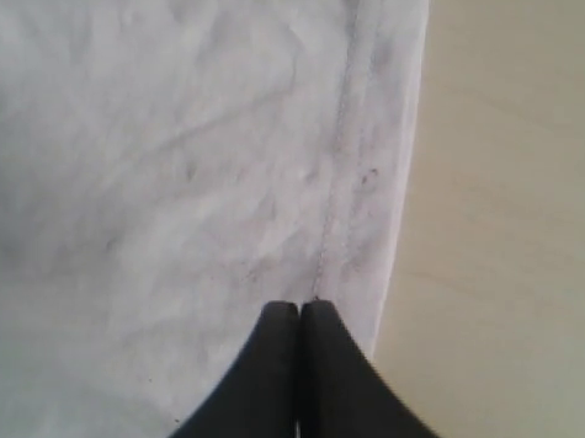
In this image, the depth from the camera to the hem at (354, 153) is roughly 179 mm.
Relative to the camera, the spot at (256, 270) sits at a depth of 176 mm.
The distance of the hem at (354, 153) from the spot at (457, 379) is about 71 mm.
